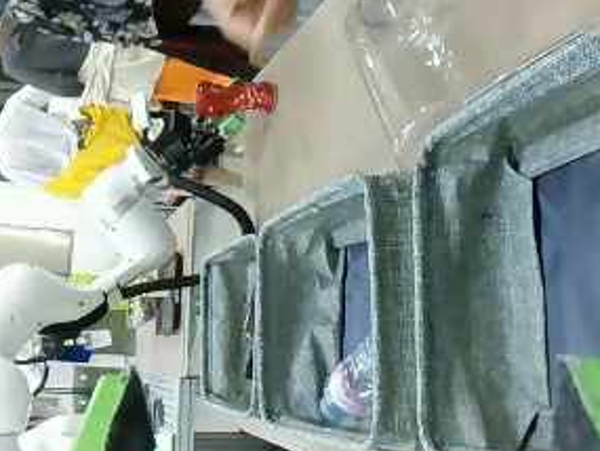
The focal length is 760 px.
Operator: Let me know the depth of pixel 558,279. Measure in meters.
Robot: about 0.485 m
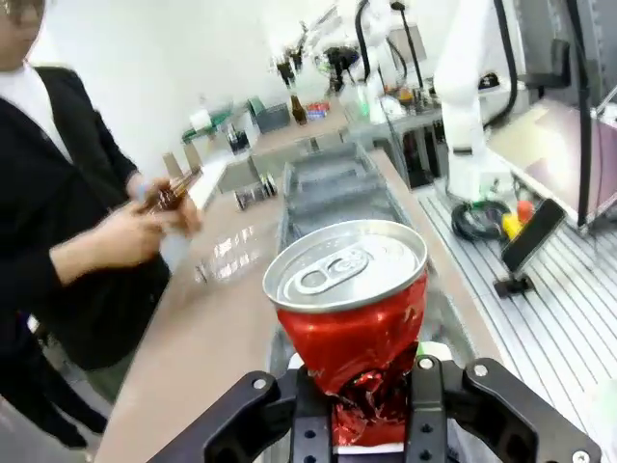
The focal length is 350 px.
Operator: Let me know the depth of pixel 542,33. Measure in meters.
Robot: about 2.600 m
